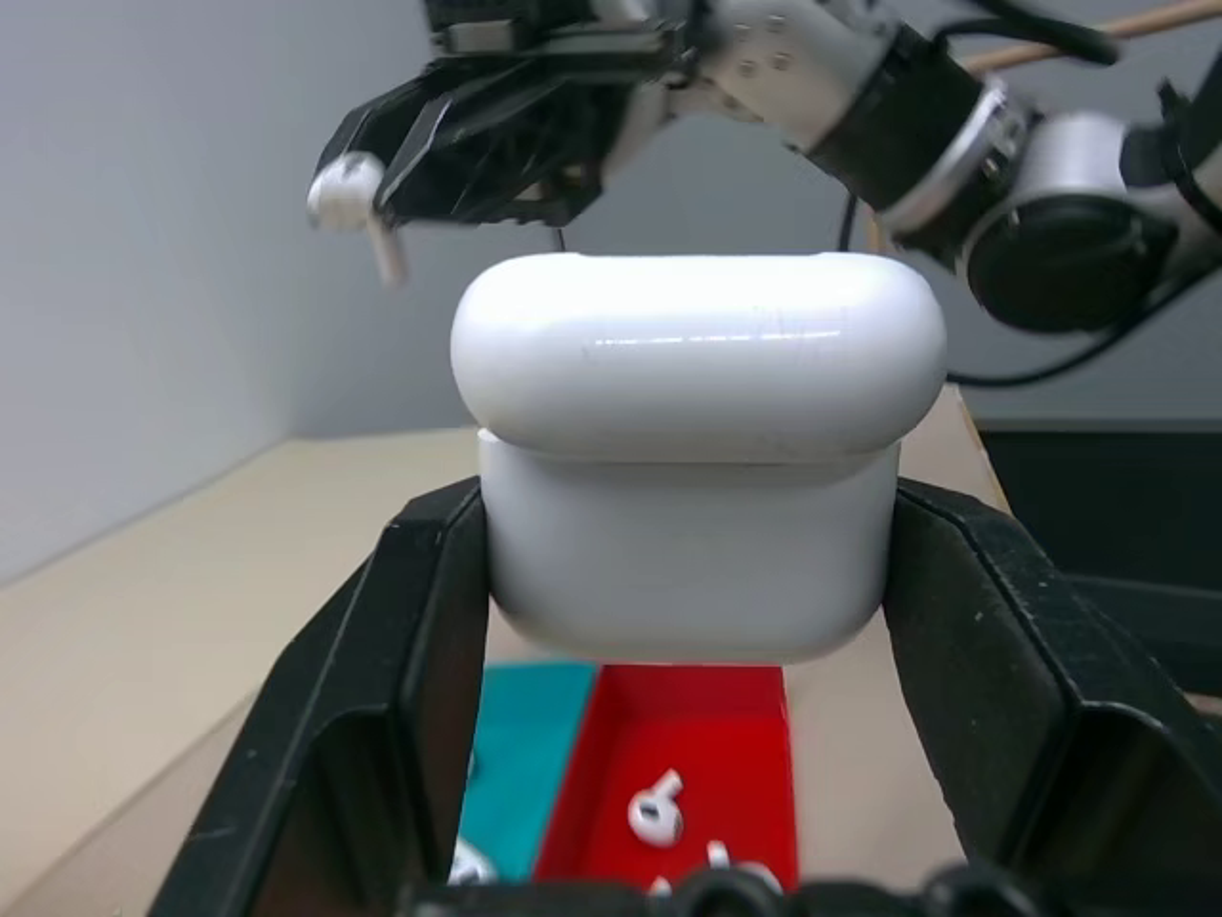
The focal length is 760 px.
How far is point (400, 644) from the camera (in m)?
0.064
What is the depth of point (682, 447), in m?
0.077
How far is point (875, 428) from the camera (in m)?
0.076
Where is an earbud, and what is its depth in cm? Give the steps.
Pixel: (655, 820)
Endpoints: (653, 845), (656, 784)
Apparent size = sqrt((656 - 653)^2 + (845 - 784)^2) = 61 px
Physical size ≈ 2.1 cm
Distance = focal length * physical size / apparent size = 760 * 2.1 / 61 = 26.2 cm
